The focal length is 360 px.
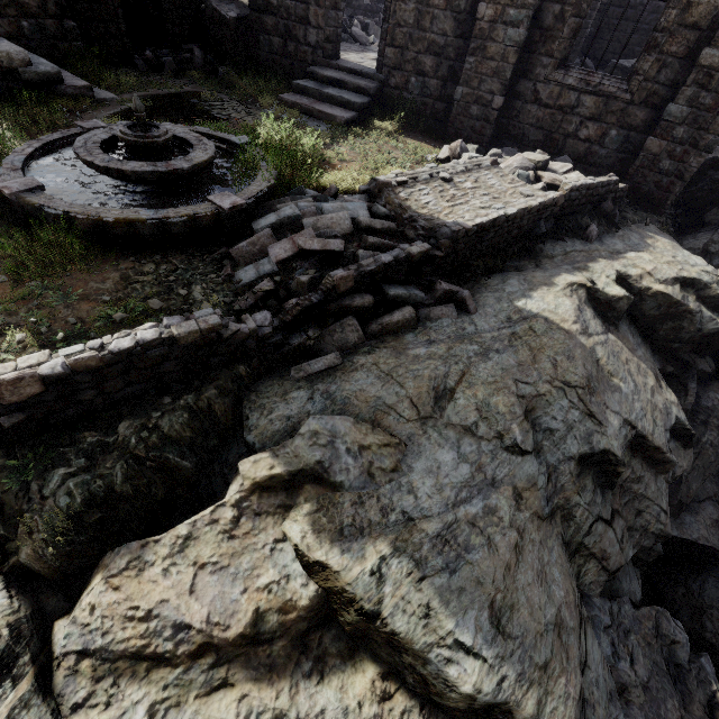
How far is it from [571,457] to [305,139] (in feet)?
26.4

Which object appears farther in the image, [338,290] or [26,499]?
[338,290]

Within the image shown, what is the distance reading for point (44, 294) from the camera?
14.3 feet

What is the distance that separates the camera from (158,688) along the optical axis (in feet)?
8.87

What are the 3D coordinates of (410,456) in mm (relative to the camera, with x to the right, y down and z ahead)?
(525, 998, 3691)

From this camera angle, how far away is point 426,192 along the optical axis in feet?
21.3

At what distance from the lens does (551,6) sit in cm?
845

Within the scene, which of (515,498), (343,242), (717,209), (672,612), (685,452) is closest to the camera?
(515,498)

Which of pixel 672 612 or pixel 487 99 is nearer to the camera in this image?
pixel 672 612

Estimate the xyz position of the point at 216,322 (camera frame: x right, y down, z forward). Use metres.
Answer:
(-1.40, -0.36, 3.50)

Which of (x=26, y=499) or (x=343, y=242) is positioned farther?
(x=343, y=242)

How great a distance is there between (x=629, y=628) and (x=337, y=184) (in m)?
8.35

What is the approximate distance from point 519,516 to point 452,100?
453 inches

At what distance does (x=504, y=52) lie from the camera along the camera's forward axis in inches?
357

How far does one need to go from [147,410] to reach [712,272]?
35.9 ft

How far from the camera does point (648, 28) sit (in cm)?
2058

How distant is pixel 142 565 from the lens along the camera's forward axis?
294cm

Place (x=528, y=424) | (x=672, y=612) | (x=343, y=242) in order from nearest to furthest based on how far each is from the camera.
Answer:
1. (x=528, y=424)
2. (x=343, y=242)
3. (x=672, y=612)

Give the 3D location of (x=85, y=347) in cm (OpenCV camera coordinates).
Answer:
(-236, -10, 310)

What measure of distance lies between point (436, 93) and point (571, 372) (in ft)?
32.4

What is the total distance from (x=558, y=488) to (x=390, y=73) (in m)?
12.2

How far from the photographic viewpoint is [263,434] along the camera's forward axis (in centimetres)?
375

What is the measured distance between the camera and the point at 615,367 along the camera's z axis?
5586 millimetres
